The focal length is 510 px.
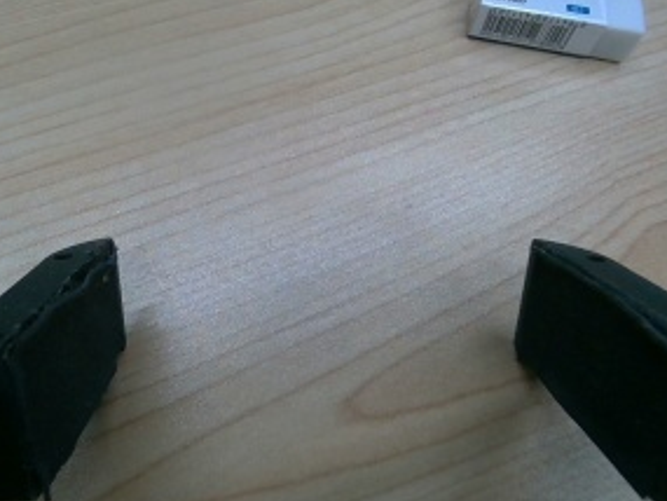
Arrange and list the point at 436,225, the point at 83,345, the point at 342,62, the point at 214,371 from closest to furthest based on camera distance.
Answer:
the point at 83,345
the point at 214,371
the point at 436,225
the point at 342,62

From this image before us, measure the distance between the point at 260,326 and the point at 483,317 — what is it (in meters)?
0.046

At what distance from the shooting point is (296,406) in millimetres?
98

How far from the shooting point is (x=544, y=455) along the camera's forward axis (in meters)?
0.099

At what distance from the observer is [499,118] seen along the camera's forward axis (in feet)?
0.449

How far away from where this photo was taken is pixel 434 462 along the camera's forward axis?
0.096m

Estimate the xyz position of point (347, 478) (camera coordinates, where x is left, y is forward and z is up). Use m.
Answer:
(-0.002, 0.093, -0.041)

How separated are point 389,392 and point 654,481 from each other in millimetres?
43

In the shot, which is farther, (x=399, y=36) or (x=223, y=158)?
(x=399, y=36)

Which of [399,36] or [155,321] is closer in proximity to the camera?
[155,321]

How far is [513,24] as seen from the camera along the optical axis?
144mm

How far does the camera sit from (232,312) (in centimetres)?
10.5

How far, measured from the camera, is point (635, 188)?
0.130m

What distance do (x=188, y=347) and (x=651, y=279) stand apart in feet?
0.330

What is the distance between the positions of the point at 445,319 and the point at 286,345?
3.4 centimetres

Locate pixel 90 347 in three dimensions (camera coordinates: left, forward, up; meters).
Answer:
(0.037, 0.073, -0.015)

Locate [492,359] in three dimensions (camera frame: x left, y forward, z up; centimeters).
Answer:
(-3.1, 10.7, -2.2)

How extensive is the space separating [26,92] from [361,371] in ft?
0.366

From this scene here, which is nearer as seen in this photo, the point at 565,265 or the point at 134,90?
the point at 565,265

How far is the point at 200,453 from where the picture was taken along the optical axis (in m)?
0.092

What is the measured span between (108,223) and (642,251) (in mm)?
121

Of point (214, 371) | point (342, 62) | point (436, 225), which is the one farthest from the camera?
point (342, 62)

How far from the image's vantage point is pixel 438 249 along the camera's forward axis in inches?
4.61
